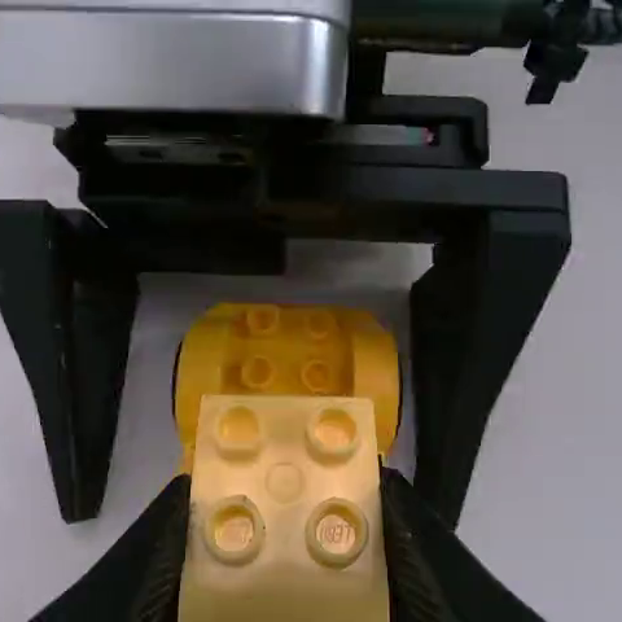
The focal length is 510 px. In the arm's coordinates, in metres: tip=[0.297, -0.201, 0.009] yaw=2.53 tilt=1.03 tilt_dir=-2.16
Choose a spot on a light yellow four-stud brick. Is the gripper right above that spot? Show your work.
Light yellow four-stud brick: at (285, 525)
Where the gripper would land: (287, 499)
Offset right in the picture ~ 0.000 m
Offset up in the picture ~ -0.007 m
Picture right, in the arm's axes = (cos(yaw), sin(yaw)) = (cos(2.53), sin(2.53)) = (-0.819, 0.574)
Picture up, in the arm's axes = (-sin(yaw), cos(yaw)) = (-0.574, -0.819)
Move = offset right * picture right + offset up * picture up = 0.000 * (-0.819, 0.574) + (-0.007) * (-0.574, -0.819) = (0.004, 0.006) m
Target = tip + move = (0.297, -0.201) + (0.004, 0.006) = (0.301, -0.195) m
Length of the move = sqrt(0.004**2 + 0.006**2) = 0.007 m
Lined up (within 0.02 m)? 0.007 < 0.02, so yes
